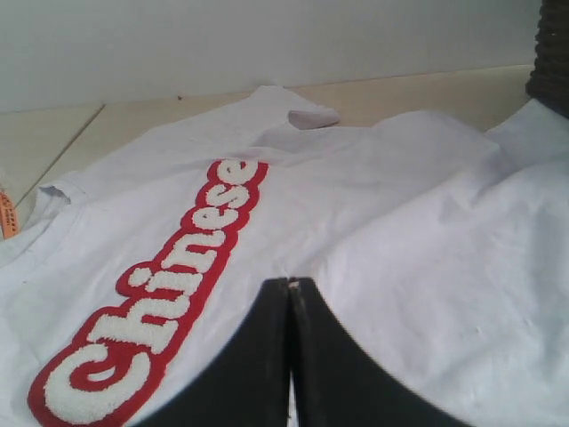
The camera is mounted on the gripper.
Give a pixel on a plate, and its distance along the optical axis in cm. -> There isn't a plate in this view.
Less than 10 cm from the camera: is that where the T-shirt near [399, 221] is? (Y/N) -> N
Quick one: depth of the point at [519, 20]? A rough figure will do. -> The range from the camera to the point at [519, 20] is 59 cm.
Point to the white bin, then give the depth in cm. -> This photo doesn't show any white bin.
